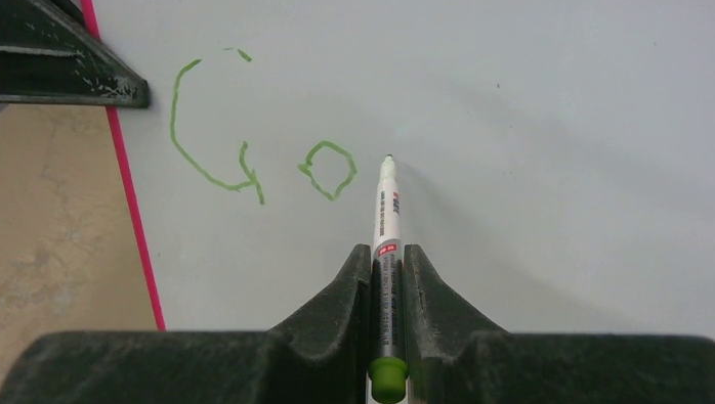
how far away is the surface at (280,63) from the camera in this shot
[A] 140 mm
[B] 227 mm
[B] 227 mm
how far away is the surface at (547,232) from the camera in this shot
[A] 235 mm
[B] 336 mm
[A] 235 mm
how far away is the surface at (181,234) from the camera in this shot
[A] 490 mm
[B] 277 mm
[B] 277 mm
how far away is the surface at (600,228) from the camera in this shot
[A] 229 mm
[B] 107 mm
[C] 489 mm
[A] 229 mm
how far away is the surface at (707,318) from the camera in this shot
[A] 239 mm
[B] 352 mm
[A] 239 mm
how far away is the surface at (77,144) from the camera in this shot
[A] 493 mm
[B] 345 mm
[A] 493 mm
